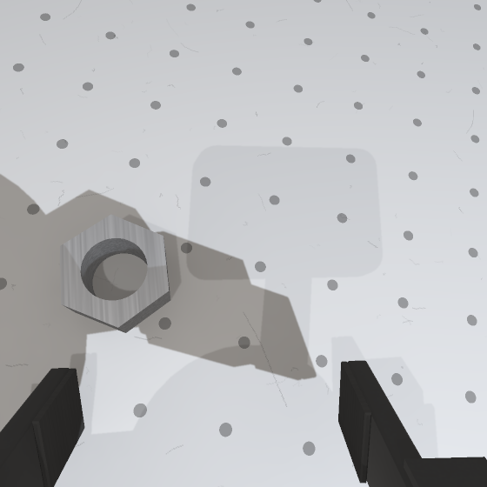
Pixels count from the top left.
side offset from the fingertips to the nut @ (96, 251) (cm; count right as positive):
-3.8
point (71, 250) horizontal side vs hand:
left
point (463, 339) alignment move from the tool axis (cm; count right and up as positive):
[9.5, 0.0]
